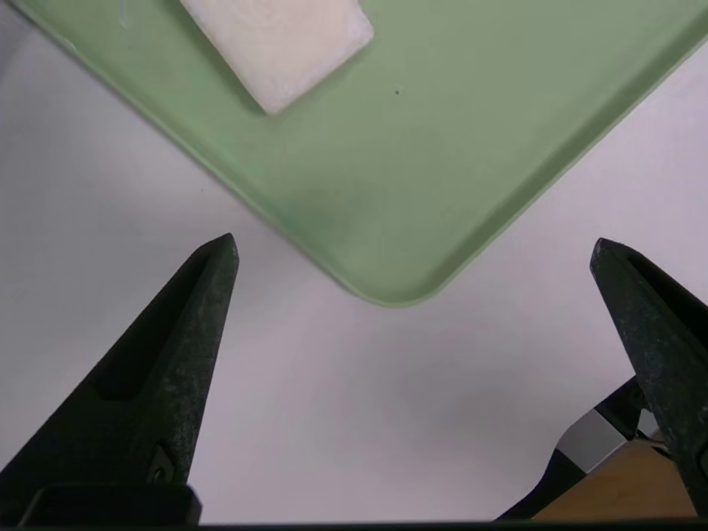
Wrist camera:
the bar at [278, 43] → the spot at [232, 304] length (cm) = 14
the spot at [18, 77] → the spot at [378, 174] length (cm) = 18
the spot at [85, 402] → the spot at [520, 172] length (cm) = 22
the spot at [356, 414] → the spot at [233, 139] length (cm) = 17
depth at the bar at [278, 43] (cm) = 20
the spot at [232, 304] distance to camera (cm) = 27
